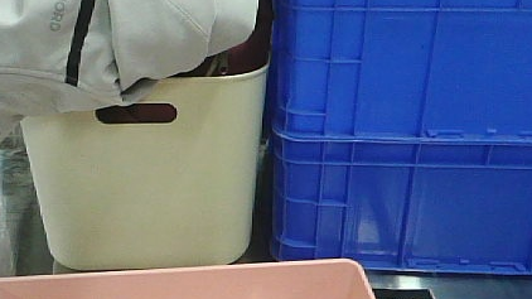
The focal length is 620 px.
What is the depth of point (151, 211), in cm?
64.2
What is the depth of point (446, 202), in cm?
65.3
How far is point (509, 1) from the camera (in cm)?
55.8
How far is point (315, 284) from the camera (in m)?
0.546
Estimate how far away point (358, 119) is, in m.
0.605
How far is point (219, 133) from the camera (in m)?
0.606
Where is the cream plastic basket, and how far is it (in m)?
(167, 175), 0.626 m
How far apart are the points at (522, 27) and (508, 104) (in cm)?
7.6
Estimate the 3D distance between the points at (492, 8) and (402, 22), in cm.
8.0
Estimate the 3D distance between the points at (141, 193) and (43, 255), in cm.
17.4
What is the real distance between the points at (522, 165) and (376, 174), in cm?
14.7
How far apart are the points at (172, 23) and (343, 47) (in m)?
0.181
